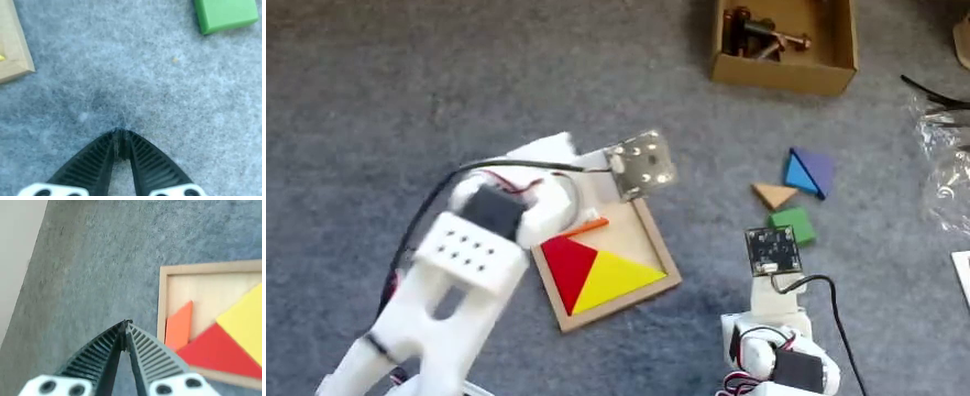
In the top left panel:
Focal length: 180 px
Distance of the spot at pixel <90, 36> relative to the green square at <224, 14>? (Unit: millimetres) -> about 90 millimetres
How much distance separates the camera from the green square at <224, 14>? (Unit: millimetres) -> about 123 millimetres
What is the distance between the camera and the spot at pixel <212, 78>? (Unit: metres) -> about 0.129 metres
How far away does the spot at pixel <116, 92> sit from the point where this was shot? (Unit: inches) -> about 4.8 inches
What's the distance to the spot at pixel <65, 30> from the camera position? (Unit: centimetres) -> about 11.9 centimetres
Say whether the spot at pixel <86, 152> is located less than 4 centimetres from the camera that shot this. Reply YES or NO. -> NO
